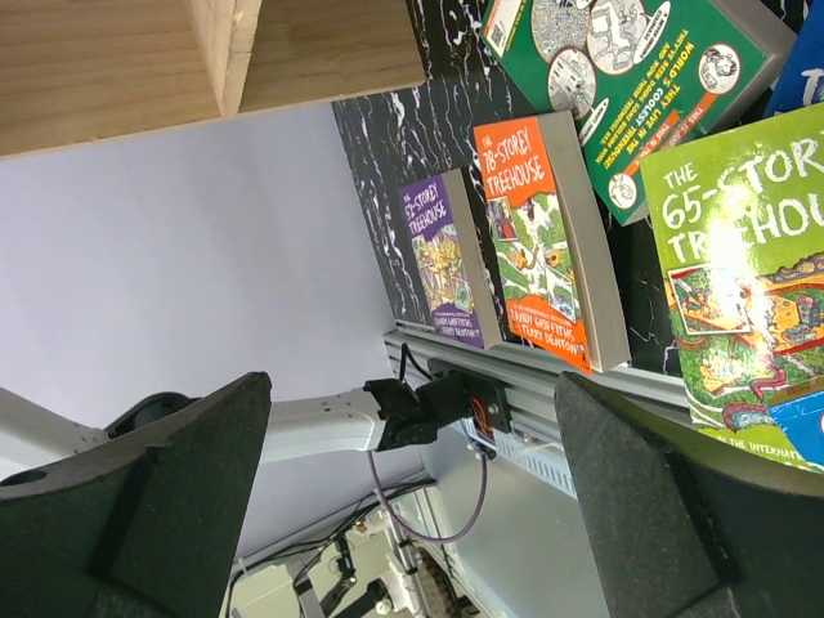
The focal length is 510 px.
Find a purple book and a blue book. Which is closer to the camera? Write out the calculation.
Purple book: pixel (435, 202), depth ≈ 55.5 cm
Blue book: pixel (800, 89), depth ≈ 21.6 cm
Compare the depths: 21.6 < 55.5
Closer: blue book
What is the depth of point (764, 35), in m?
0.23
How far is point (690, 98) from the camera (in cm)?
26.1
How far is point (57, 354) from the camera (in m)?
0.76
